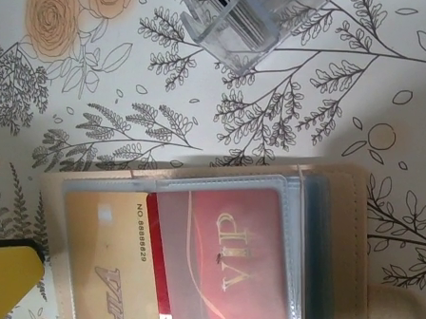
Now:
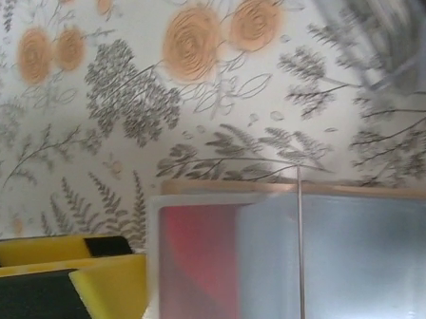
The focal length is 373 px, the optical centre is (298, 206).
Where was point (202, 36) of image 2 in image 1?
[61, 5]
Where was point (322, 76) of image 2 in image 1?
[181, 40]
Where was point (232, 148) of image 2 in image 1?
[101, 130]
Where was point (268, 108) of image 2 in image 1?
[132, 81]
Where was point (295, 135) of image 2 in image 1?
[160, 109]
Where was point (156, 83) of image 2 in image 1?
[22, 62]
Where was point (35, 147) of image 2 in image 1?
out of view
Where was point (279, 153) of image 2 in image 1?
[146, 131]
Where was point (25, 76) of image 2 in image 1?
out of view
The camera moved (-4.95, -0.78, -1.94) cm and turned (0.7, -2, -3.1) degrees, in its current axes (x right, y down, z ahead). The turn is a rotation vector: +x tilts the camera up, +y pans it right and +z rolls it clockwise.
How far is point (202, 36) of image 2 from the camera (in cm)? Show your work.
Same point in image 1: (61, 5)
Lens distortion: small
With the camera's turn undone = (61, 5) rotated by (-0.7, 2, 3.1) degrees = (91, 3)
Shift in x = 91 - 202 = -111 px
Pixels from centre = 91 - 298 = -207 px
Depth = (focal length * move right - pixels from centre * move ahead) / shift = (373 * (-4.95) - (-207) * (-1.94)) / (-111) = (-1846.35 - 401.58) / (-111) = -2247.93 / (-111) = 20.3 cm
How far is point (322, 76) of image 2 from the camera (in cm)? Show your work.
Same point in image 1: (181, 40)
Lens distortion: small
With the camera's turn undone = (181, 40) rotated by (-0.7, 2, 3.1) degrees = (205, 41)
Shift in x = 205 - 322 = -117 px
Pixels from centre = 205 - 298 = -93 px
Depth = (focal length * move right - pixels from centre * move ahead) / shift = (373 * (-4.95) - (-93) * (-1.94)) / (-117) = (-1846.35 - 180.42) / (-117) = -2026.77 / (-117) = 17.3 cm
